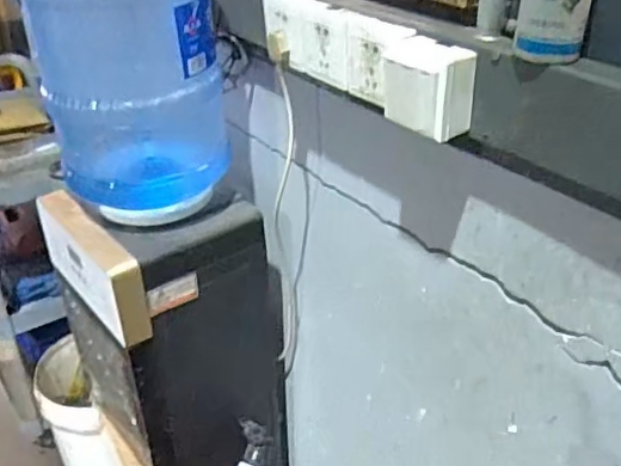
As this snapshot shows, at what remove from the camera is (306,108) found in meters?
1.02

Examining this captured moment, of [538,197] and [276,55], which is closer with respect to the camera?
[538,197]

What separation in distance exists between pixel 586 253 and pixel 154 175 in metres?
0.63

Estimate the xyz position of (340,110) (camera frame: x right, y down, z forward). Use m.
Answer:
(0.043, -0.171, 0.954)

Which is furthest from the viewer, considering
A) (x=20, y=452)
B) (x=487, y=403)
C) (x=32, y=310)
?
(x=20, y=452)

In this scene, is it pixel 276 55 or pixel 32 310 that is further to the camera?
pixel 32 310

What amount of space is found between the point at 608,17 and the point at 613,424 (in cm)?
42.4

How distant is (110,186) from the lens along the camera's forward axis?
1.05 m

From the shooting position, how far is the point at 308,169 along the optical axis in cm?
107.9

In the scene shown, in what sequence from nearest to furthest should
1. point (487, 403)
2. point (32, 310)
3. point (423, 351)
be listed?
point (487, 403) < point (423, 351) < point (32, 310)

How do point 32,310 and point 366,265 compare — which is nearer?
point 366,265

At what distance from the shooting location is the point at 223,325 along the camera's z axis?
1.14 m

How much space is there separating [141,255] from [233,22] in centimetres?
39.4

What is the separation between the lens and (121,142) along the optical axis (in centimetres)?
99.0

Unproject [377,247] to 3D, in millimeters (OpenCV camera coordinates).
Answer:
(98, 22, 991)

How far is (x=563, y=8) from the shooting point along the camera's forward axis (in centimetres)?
58.6

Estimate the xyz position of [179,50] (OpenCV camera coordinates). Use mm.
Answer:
(-180, -250, 939)

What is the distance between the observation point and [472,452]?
0.96 metres

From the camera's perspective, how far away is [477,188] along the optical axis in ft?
2.60

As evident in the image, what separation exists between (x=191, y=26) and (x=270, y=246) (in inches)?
17.48

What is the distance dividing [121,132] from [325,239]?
0.36 m

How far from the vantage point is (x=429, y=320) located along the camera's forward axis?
946 mm

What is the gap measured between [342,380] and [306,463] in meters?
0.35
